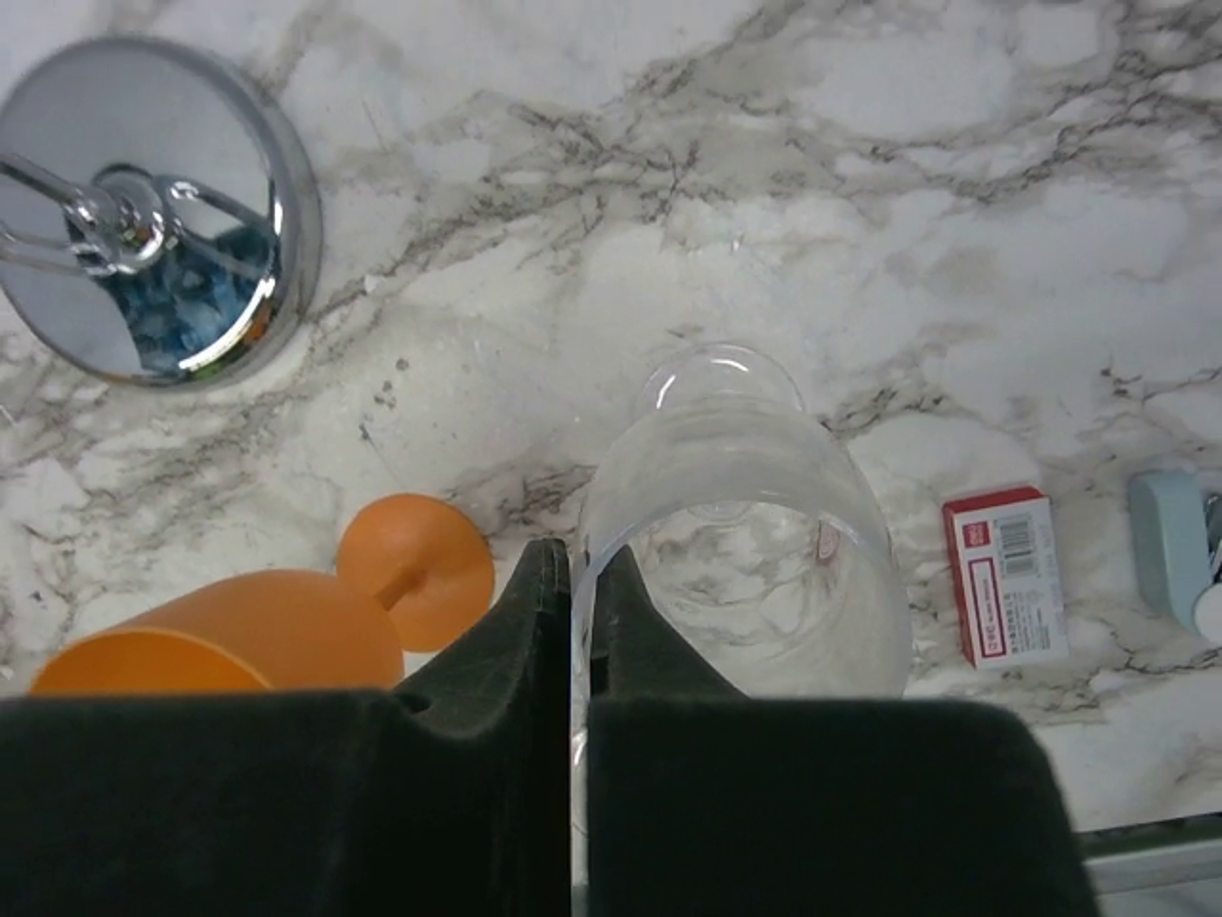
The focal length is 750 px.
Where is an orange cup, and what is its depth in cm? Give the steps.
Pixel: (273, 629)
Opposite edges: (88, 637), (392, 626)
Span in the image = sqrt((392 - 88)**2 + (637 - 626)**2) = 304 px
True span ~ 8.1 cm
Depth = focal length * true span / span in the image = 750 * 8.1 / 304 = 20.0 cm
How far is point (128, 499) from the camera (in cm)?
35.2
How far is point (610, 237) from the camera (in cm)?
31.0
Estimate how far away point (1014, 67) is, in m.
0.28
